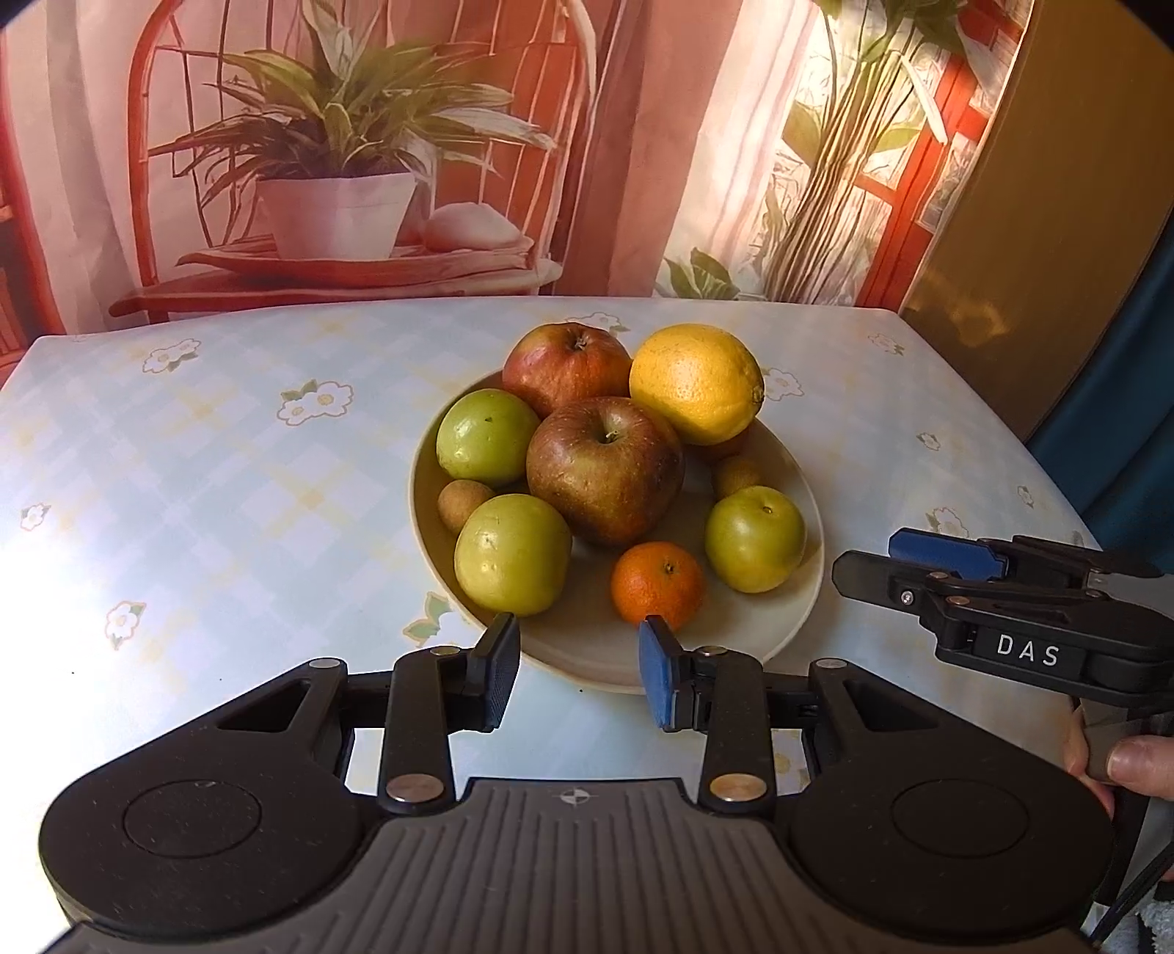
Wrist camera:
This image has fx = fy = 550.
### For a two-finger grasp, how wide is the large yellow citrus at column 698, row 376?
5.9 centimetres.

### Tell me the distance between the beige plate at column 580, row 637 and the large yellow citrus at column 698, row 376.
12.0 centimetres.

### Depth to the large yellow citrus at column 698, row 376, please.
22.6 centimetres.

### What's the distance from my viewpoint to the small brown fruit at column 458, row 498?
22.8 centimetres.

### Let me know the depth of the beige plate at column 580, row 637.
22.1 centimetres.

